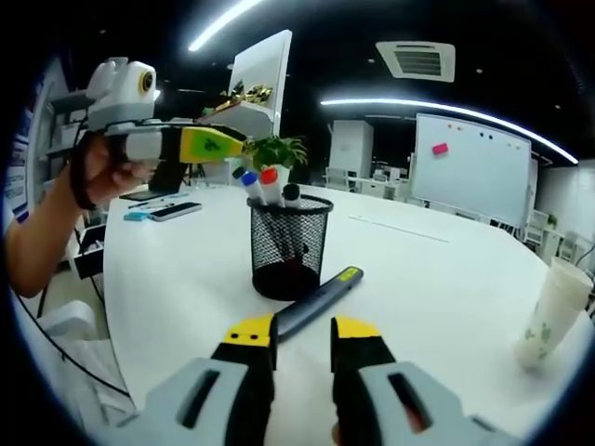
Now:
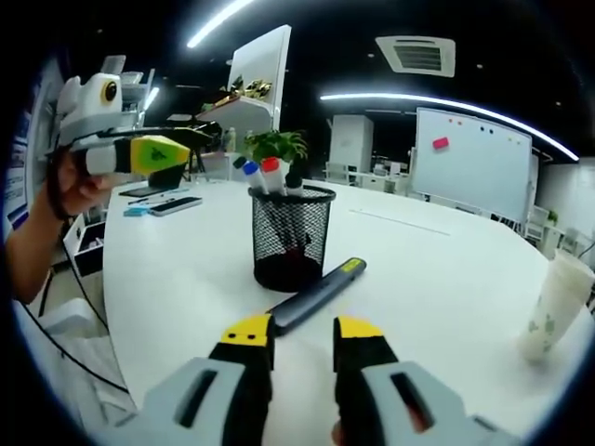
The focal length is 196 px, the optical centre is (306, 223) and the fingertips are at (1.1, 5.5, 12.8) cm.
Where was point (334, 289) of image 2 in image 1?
[330, 298]
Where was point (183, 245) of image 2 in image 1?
[183, 251]
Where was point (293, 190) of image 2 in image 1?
[291, 201]
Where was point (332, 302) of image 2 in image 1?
[329, 311]
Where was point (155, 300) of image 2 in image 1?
[156, 305]
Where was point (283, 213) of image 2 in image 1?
[280, 224]
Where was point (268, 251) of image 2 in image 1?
[266, 260]
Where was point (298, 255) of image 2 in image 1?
[296, 265]
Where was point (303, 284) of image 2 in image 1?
[300, 294]
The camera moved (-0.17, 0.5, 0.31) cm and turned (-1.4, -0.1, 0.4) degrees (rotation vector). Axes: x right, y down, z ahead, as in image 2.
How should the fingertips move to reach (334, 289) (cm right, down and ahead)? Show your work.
In image 1: (330, 298)
Lens distortion: small
With the camera's turn undone = (330, 298) rotated by (1.4, 0.1, -0.4) degrees = (331, 292)
Parallax in x = 331 - 334 = -3 px, too small to triangulate
Depth by eye ≈ 18.1 cm
Right of the camera ≈ 2.7 cm
Down from the camera ≈ 6.4 cm
From the fingertips = (right, down, depth) - fingertips = (2.7, 6.4, 18.1) - (1.1, 5.5, 12.8) = (1.6, 0.9, 5.3) cm
Between the fingers? no
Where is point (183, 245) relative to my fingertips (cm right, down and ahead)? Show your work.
In image 1: (183, 251)
Lens distortion: too large to triangulate
Depth by eye ≈ 26.1 cm
Right of the camera ≈ -19.2 cm
Down from the camera ≈ 3.5 cm
From the fingertips = (right, down, depth) - fingertips = (-19.2, 3.5, 26.1) - (1.1, 5.5, 12.8) = (-20.3, -2.0, 13.3) cm
Between the fingers? no
